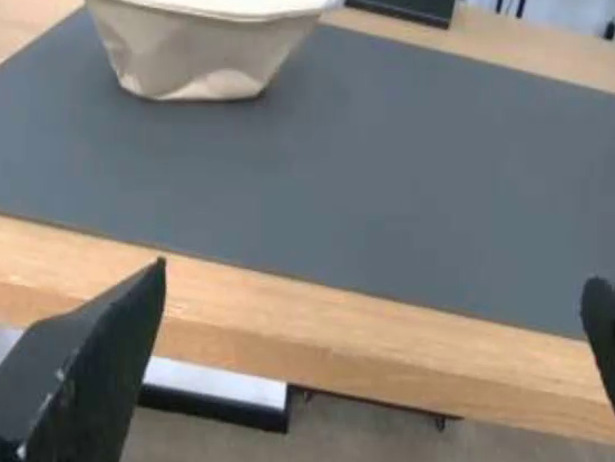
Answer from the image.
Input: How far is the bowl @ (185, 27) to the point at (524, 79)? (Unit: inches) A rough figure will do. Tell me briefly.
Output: The straight-line distance between the bowl @ (185, 27) and the point at (524, 79) is 15 inches.
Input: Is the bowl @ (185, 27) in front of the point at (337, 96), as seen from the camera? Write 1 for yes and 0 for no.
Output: 1
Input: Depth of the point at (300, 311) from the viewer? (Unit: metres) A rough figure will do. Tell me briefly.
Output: The z-distance from the camera to the point at (300, 311) is 0.26 metres.
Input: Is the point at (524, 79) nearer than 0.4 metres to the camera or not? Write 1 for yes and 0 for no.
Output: 0
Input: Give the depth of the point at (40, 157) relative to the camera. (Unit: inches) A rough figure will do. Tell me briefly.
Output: The depth of the point at (40, 157) is 13 inches.
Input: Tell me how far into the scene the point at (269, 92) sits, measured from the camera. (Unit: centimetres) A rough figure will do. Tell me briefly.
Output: The distance between the lens and the point at (269, 92) is 45 centimetres.
